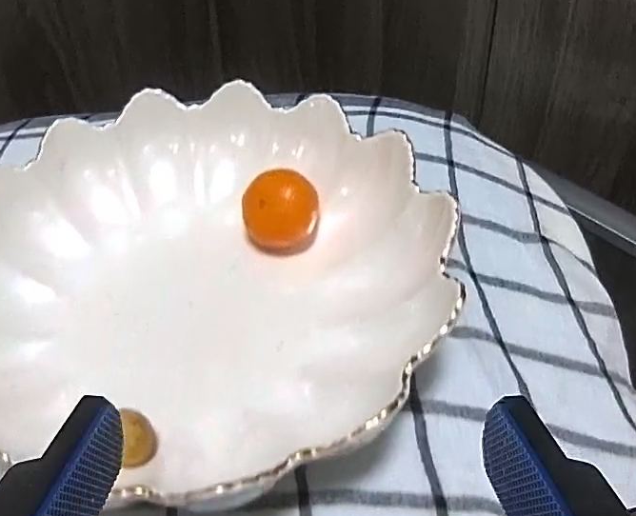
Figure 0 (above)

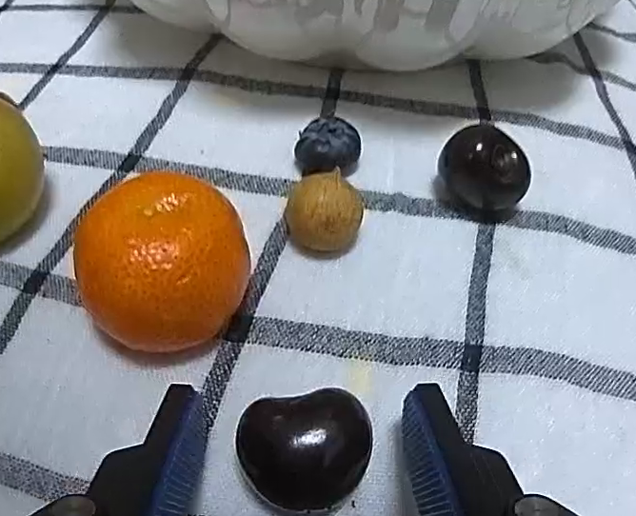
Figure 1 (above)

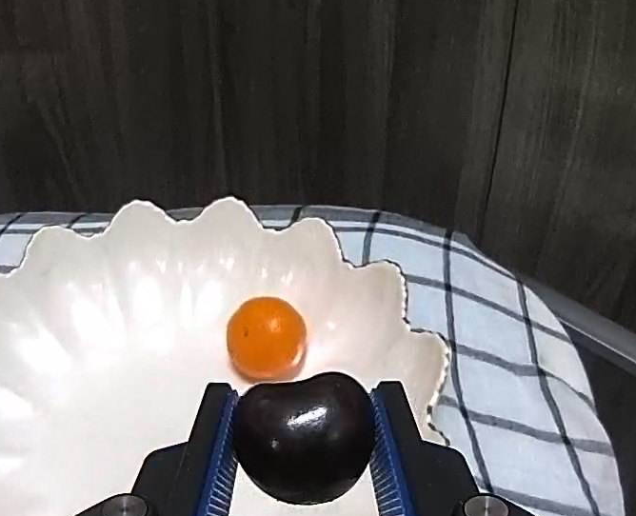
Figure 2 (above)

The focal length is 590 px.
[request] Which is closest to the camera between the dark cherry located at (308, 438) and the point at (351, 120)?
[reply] The dark cherry located at (308, 438).
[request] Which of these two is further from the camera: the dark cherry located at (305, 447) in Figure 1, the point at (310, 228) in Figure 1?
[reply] The point at (310, 228) in Figure 1.
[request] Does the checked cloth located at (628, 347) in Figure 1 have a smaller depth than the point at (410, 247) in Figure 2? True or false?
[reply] True.
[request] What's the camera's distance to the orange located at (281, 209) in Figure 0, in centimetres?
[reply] About 33.1 centimeters.
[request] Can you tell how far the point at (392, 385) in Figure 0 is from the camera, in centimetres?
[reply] About 22.4 centimeters.
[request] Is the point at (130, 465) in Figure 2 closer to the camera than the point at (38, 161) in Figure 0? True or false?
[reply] True.
